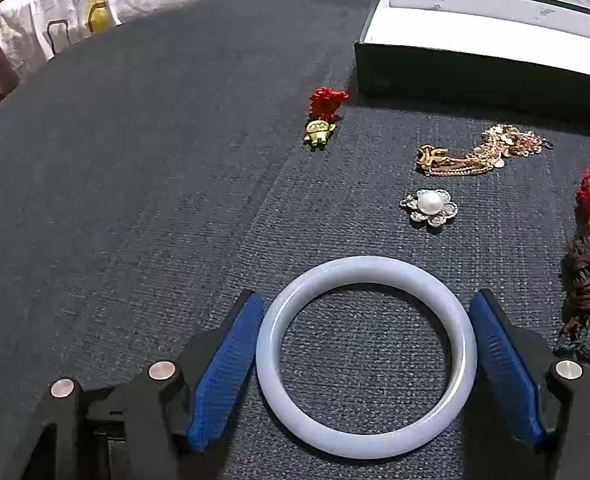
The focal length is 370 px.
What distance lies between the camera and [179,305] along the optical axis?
0.137 meters

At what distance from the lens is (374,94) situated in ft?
0.681

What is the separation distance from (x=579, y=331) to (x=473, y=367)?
0.147 feet

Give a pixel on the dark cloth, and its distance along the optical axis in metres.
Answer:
[127,176], 0.193 metres

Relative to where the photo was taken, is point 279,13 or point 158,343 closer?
point 158,343

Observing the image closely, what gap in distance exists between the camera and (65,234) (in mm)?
172

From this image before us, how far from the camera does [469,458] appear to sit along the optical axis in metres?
0.087

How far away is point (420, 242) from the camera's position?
0.139 metres

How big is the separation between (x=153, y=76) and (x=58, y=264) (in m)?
0.190

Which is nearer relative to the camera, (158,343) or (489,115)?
(158,343)

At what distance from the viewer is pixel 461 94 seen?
18.7 centimetres

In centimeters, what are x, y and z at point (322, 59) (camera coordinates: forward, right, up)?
(25.2, 1.7, 13.3)

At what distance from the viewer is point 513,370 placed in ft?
0.236

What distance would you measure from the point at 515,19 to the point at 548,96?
206mm

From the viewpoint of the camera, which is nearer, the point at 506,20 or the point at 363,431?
the point at 363,431

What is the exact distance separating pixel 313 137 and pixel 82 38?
86.8 centimetres

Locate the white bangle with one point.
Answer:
(366, 444)

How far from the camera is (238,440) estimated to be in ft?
0.336

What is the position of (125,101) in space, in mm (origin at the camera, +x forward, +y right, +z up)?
(255, -137, 101)
